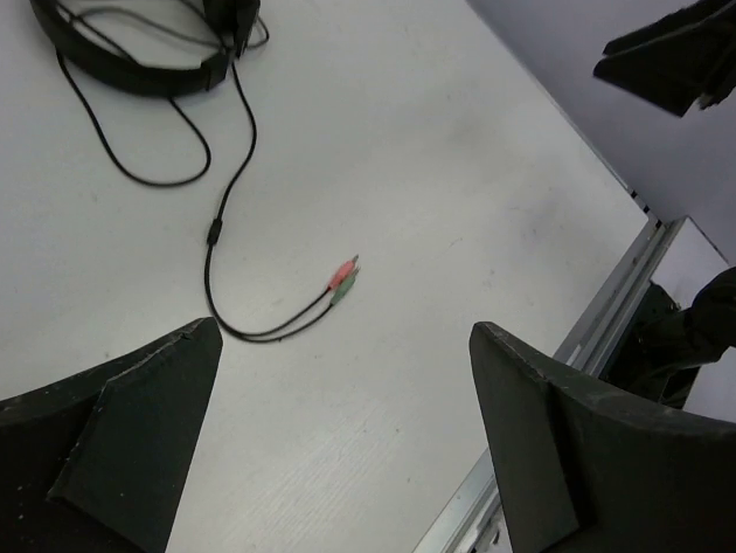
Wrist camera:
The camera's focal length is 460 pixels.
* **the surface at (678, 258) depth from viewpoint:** 0.654 meters
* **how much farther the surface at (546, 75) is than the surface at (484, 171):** 0.182 meters
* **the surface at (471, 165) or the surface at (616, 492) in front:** The surface at (616, 492)
